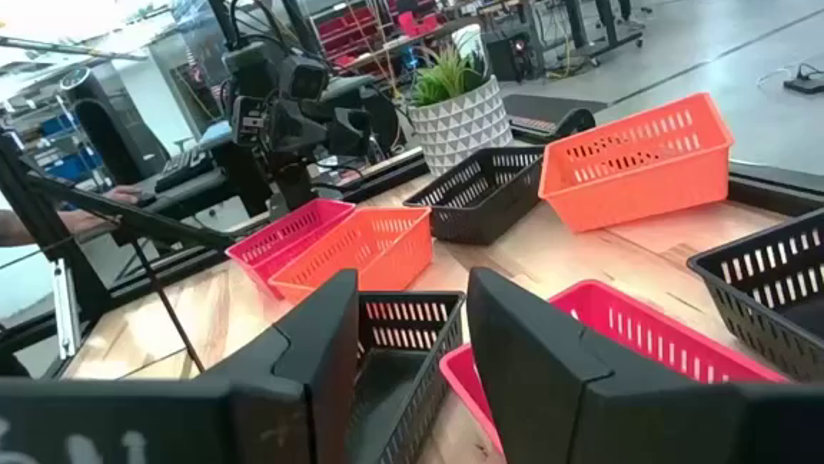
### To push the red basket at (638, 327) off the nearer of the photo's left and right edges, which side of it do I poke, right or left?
Left

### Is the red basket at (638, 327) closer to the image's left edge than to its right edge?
No

